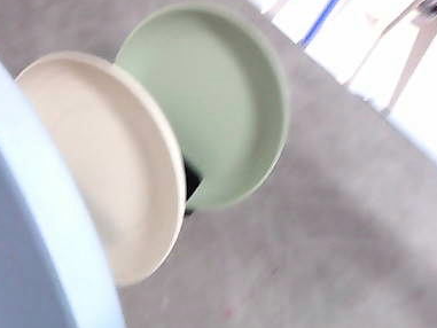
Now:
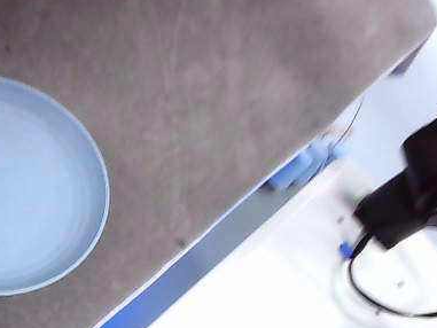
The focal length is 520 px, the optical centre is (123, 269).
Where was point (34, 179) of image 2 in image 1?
out of view
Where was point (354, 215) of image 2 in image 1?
out of view
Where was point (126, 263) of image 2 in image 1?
out of view
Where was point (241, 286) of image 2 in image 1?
out of view
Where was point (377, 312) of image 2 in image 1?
out of view
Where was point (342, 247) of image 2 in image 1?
out of view
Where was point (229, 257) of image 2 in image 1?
out of view
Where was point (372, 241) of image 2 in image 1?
out of view
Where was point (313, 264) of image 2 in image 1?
out of view
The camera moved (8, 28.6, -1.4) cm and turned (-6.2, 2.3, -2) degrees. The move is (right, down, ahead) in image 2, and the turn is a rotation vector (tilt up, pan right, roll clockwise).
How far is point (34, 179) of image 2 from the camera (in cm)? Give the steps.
In image 1: out of view, so can't triangulate
Depth ~ 45.0 cm
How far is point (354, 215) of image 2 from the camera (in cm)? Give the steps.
In image 1: out of view, so can't triangulate
Depth ~ 57.1 cm
